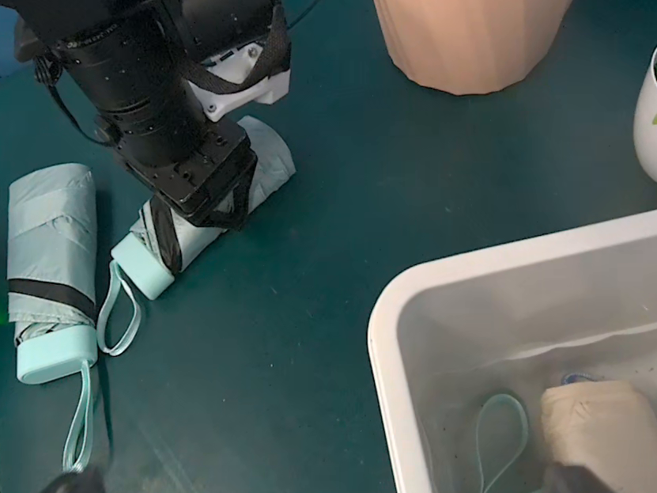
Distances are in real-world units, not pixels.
Measure the spot at pixel (598, 293) to the spot at pixel (612, 457), straight line.
My estimate is 83 millimetres.
how far past the spot at pixel (598, 293) is the spot at pixel (223, 214), depth-wise
The gap is 106 millimetres.
whats closer to the camera the spot at pixel (235, 161) or the spot at pixel (612, 457)
The spot at pixel (612, 457) is closest.
